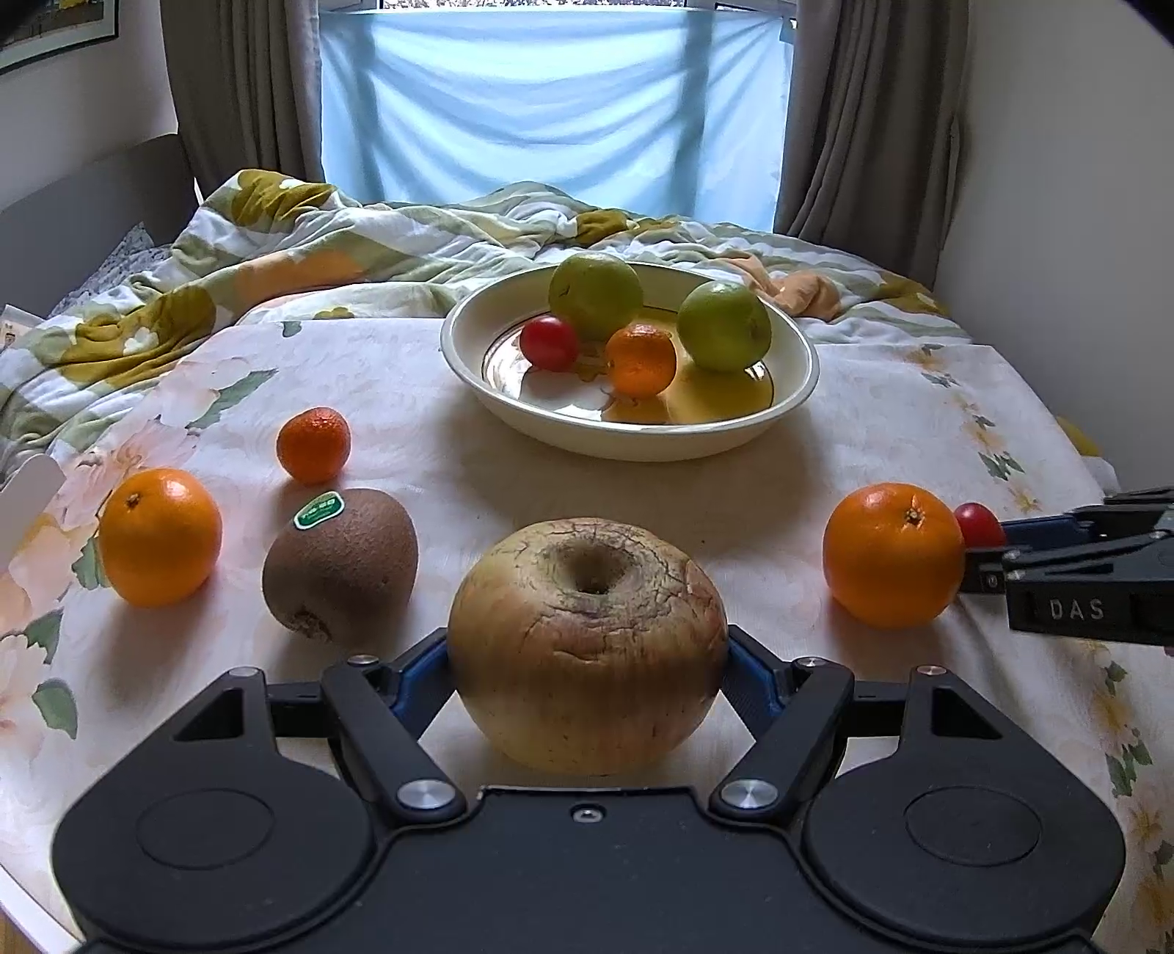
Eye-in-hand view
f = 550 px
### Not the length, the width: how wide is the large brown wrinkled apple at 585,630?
About 0.06 m.

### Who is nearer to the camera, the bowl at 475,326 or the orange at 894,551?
The orange.

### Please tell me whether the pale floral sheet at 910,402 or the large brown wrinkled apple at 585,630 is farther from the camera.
The pale floral sheet.

